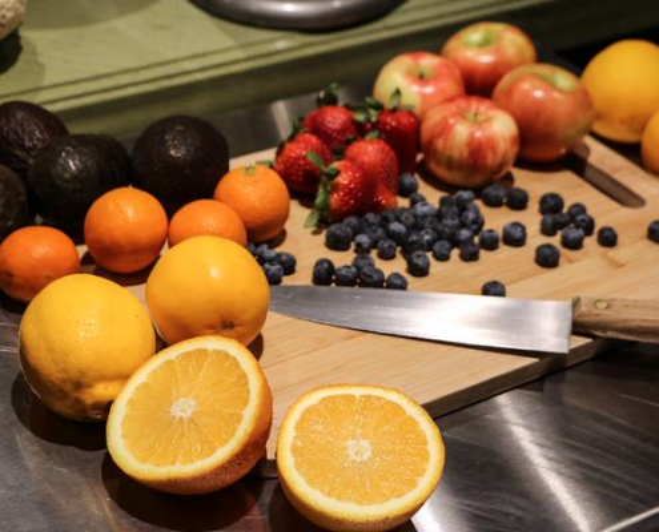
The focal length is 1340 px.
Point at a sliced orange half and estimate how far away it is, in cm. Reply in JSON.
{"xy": [192, 416], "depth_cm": 66.7}
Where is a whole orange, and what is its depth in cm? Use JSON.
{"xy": [208, 291], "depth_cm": 72.1}
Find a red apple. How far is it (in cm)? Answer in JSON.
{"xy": [546, 109], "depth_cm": 93.6}
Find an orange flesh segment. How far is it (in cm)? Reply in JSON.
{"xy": [360, 448], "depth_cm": 66.0}
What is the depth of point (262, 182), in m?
0.84
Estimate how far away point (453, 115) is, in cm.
92.4
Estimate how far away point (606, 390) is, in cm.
76.7
